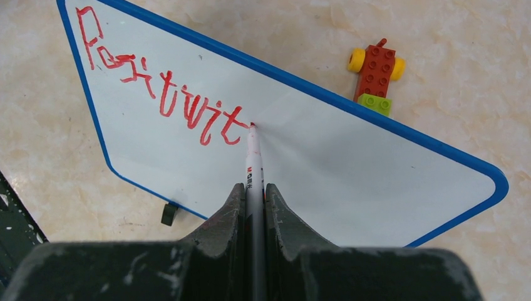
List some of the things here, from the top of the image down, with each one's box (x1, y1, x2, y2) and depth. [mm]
whiteboard with blue frame: [58, 0, 508, 246]; 208 mm
green toy block: [358, 93, 392, 117]; 288 mm

